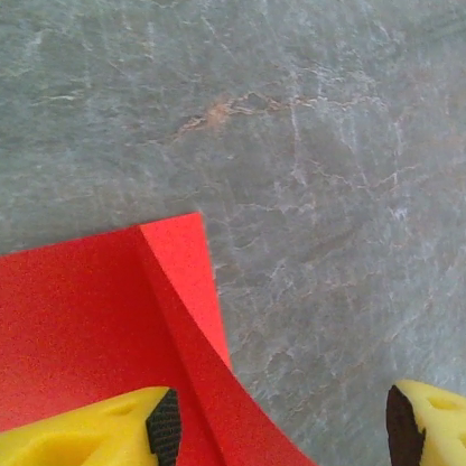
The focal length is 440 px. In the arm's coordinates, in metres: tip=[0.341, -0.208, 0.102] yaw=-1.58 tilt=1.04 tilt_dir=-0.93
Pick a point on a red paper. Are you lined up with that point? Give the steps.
Red paper: at (83, 322)
Going straight down, the gripper lands at: (74, 363)
Gap right in the image: about 0.003 m
Gap up in the image: about 0.014 m
Image right, in the arm's axes = (cos(yaw), sin(yaw)) = (cos(-1.58), sin(-1.58)) = (-0.009, -1.000)
Image up, in the arm's axes = (-sin(yaw), cos(yaw)) = (1.000, -0.009)
Move = gap right * image right + gap up * image up = 0.003 * (-0.009, -1.000) + 0.014 * (1.000, -0.009) = (0.014, -0.003) m
Target = tip + move = (0.341, -0.208) + (0.014, -0.003) = (0.355, -0.211) m
Length of the move = sqrt(0.014^2 + (-0.003)^2) = 0.014 m
Lined up (within 0.02 m)? 0.014 < 0.02, so yes
